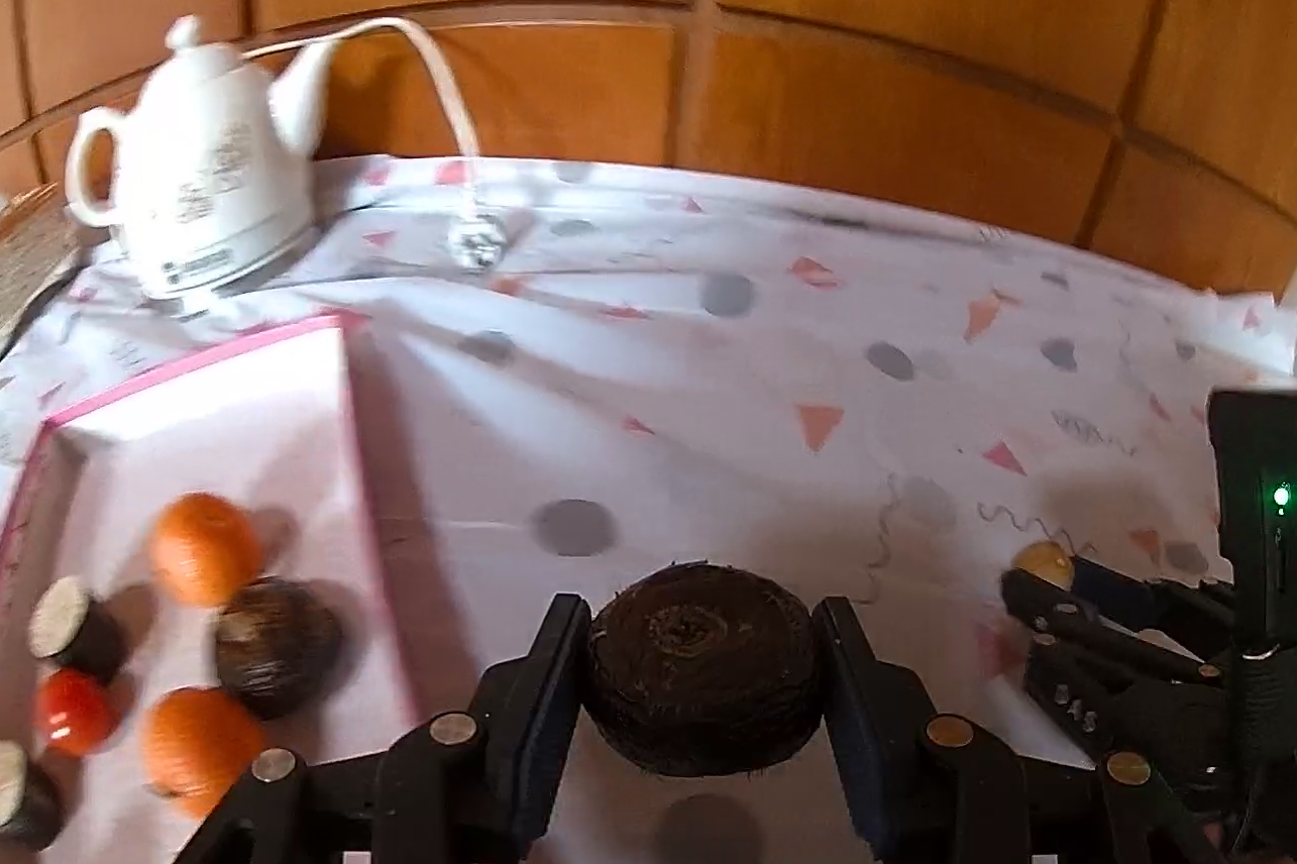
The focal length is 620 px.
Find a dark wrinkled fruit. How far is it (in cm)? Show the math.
Location: (700, 660)
Opposite edges: (587, 669), (820, 669)
Apparent size = 820 - 587 = 233 px
Physical size ≈ 4.0 cm
Distance from the camera = focal length * physical size / apparent size = 620 * 4.0 / 233 = 10.6 cm
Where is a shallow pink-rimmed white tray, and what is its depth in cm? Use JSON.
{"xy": [251, 419], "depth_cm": 23.5}
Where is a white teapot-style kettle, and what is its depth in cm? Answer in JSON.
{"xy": [218, 140], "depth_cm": 25.9}
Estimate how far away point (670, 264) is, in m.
0.379
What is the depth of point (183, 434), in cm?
22.3
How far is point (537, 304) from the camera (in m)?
0.308
